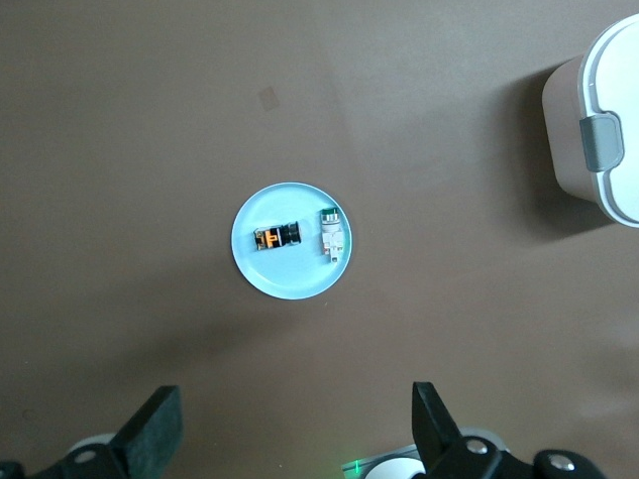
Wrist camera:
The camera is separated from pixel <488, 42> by 551 mm.
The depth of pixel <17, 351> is 654 mm.
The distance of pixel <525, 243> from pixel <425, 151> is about 219 mm.
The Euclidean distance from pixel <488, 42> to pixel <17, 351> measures 886 mm.
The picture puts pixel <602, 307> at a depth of 634 mm.
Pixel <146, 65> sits 560 mm from the camera.
